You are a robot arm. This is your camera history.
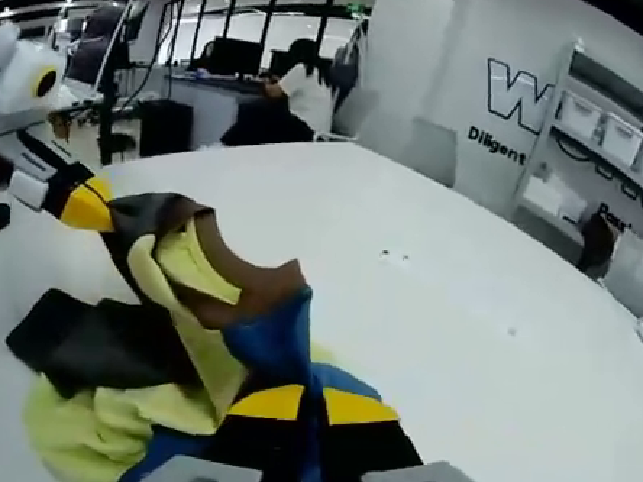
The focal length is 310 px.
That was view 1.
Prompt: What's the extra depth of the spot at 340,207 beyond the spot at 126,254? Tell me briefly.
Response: Just about 0.4 m.

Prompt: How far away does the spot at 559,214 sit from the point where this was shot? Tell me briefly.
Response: 1.5 m, roughly.

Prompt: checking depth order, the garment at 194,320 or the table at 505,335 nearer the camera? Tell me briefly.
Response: The garment.

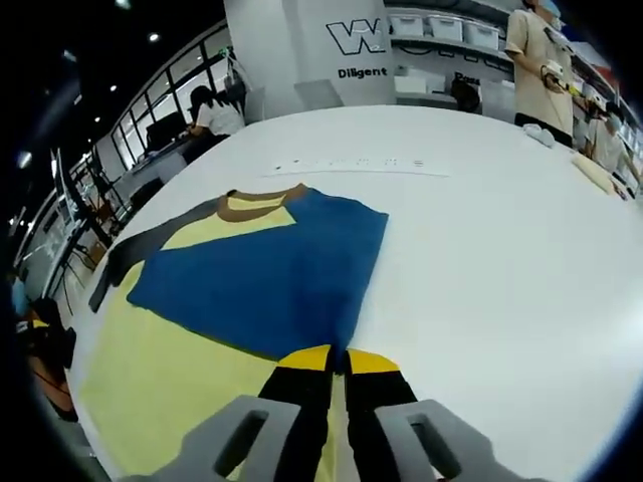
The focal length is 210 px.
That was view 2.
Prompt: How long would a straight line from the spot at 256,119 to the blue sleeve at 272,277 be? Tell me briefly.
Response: It comes to 2.0 m.

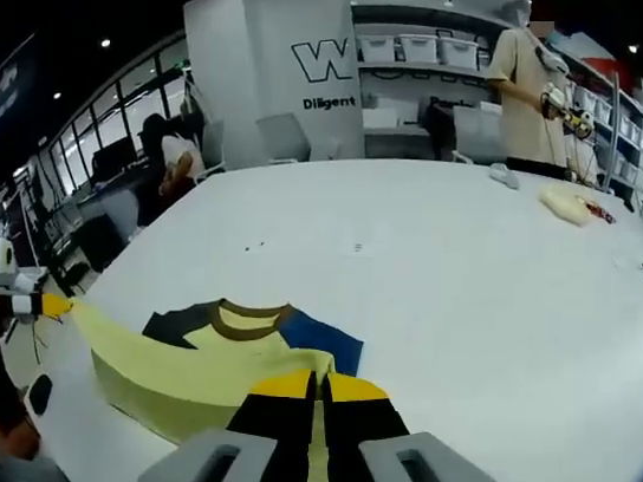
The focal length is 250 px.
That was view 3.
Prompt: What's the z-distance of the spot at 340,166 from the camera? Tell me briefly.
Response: About 0.9 m from the camera.

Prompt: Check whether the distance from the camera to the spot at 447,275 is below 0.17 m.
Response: No.

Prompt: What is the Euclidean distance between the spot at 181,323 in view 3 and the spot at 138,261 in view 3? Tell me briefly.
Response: Roughly 0.3 m.

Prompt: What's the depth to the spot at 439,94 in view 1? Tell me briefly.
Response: Estimated at 2.2 m.

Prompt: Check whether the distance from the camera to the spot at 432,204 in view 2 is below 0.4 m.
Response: Yes.

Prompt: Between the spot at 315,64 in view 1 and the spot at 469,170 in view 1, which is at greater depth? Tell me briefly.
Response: The spot at 469,170 in view 1, it's more distant.

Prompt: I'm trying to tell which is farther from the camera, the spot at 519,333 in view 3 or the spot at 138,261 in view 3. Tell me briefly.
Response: It's the spot at 138,261 in view 3.

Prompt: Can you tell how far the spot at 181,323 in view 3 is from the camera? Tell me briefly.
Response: The camera is 0.3 m from the spot at 181,323 in view 3.

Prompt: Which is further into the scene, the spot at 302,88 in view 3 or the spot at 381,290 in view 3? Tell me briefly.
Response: It's the spot at 302,88 in view 3.

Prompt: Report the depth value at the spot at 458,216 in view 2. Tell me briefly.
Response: The camera is 0.2 m from the spot at 458,216 in view 2.

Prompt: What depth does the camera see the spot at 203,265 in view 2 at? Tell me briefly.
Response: About 0.2 m from the camera.

